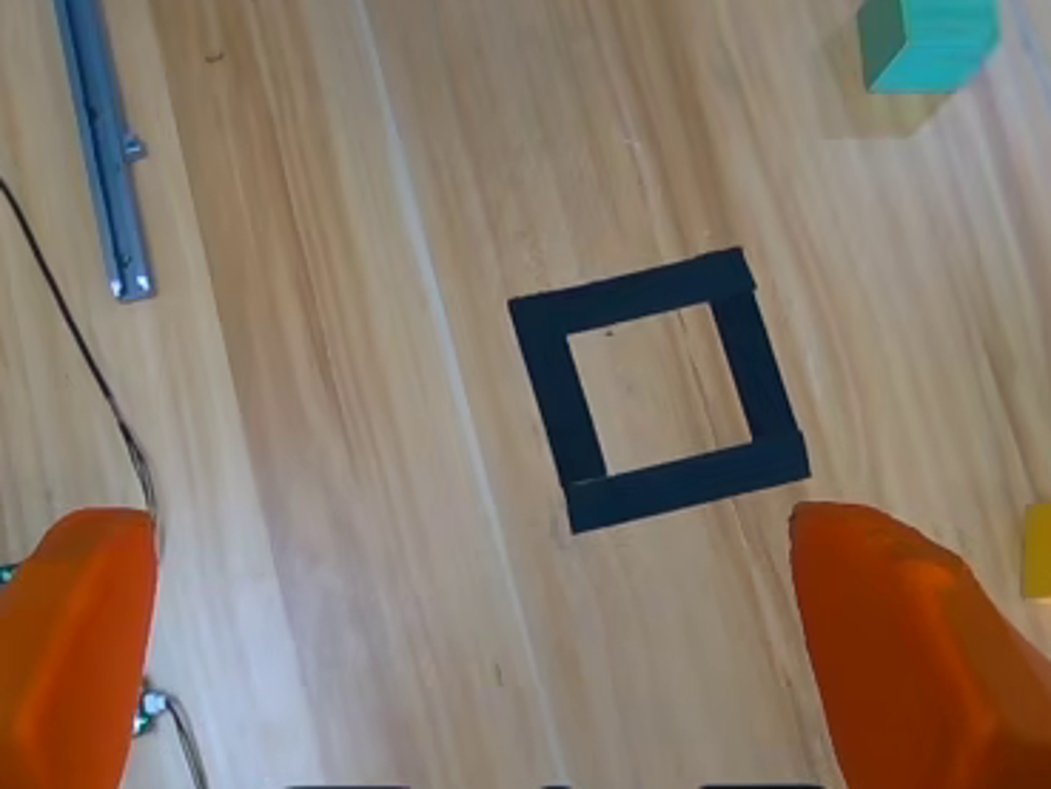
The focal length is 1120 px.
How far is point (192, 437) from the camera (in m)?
0.456
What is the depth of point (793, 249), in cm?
47.4
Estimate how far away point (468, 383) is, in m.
0.462
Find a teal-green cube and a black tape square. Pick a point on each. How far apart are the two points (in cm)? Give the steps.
Teal-green cube: at (929, 29), depth ≈ 44.8 cm
Black tape square: at (713, 280), depth ≈ 47.1 cm
Difference in the image plane ≈ 12.8 cm
Depth difference = 47.1 - 44.8 = 2.3 cm
Straight-line distance = √(difference in the image plane² + depth difference²) = √(12.8² + 2.3²) = 13.0 cm
